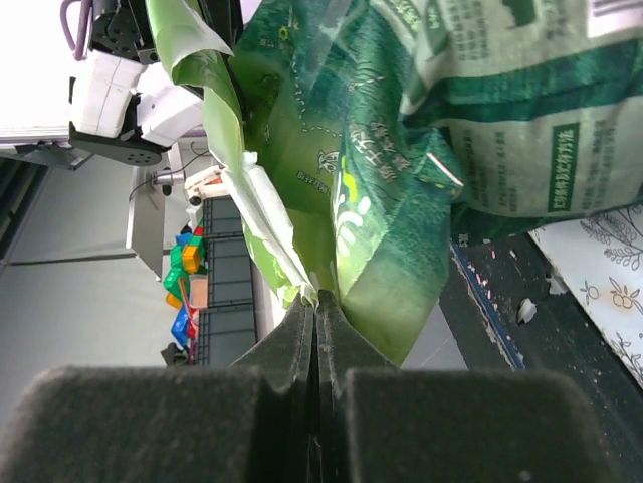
estimated depth of the spot at x=112, y=283 (cm): 285.4
the spot at x=215, y=318 camera depth (cm): 238.9
measured depth of the spot at x=156, y=143 (cm): 57.0
the spot at x=160, y=199 to the spot at x=544, y=230 dist (cm): 100.6
distance from camera to the spot at x=160, y=199 (cm): 104.6
far object the spot at x=544, y=230 vs the spot at x=63, y=179: spot at x=63, y=179
the spot at x=594, y=271 camera range (cm): 18.0
